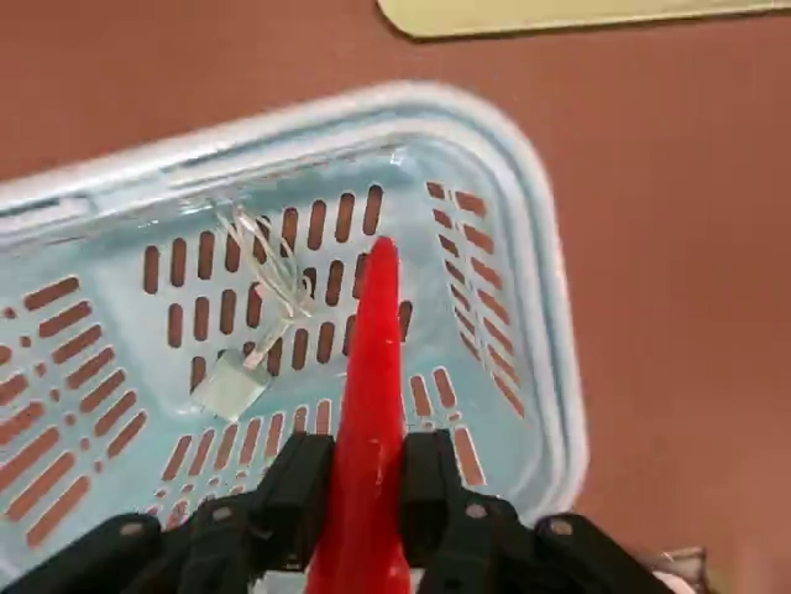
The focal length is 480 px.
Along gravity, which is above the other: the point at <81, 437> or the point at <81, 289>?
The point at <81, 437>

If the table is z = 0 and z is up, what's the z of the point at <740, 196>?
0.0 in

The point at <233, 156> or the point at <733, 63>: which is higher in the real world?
The point at <233, 156>

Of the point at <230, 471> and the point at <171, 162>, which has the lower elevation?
The point at <230, 471>

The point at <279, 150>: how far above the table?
6.9 in

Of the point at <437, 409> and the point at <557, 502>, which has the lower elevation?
The point at <437, 409>

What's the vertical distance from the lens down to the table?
14.4 in

